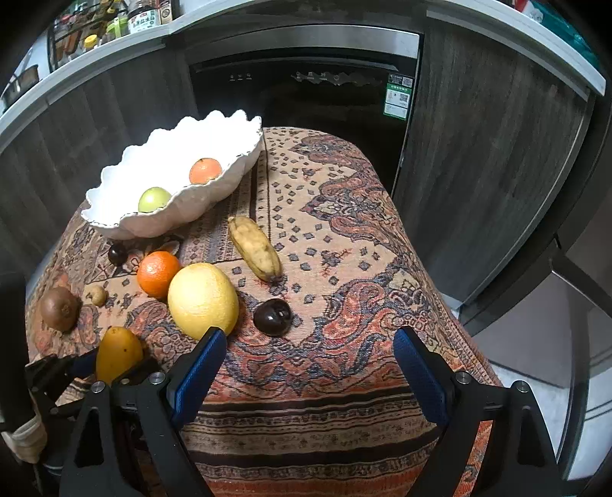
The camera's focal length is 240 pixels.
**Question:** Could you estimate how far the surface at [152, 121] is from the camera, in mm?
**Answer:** about 468 millimeters

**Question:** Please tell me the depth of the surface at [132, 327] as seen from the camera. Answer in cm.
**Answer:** about 17.5 centimeters

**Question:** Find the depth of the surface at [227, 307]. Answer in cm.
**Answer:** about 15.5 centimeters

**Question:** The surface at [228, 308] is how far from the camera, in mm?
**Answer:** about 155 millimeters

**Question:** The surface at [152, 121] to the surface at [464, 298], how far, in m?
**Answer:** about 1.060 meters

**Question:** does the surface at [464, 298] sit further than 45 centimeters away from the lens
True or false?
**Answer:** true

